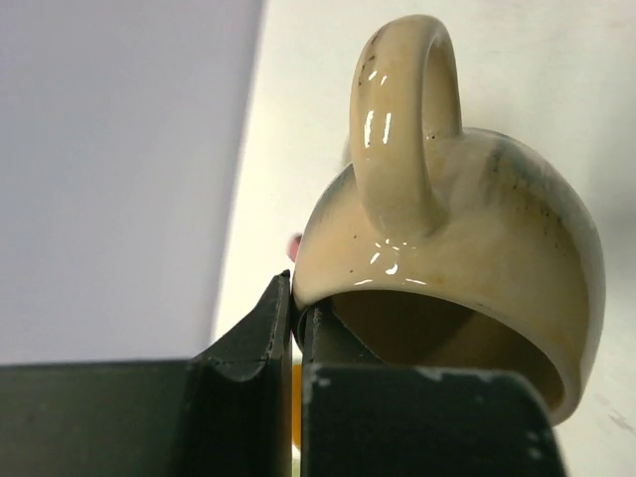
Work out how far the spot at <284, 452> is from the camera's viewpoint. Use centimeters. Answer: 7.5 cm.
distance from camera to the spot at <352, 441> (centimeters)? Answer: 3.0 cm.
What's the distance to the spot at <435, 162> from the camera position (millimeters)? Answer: 104 mm.
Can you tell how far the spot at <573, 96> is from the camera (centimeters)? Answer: 27.5 cm.
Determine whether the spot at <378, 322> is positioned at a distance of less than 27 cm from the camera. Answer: Yep.
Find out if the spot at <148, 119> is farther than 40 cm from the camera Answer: Yep.
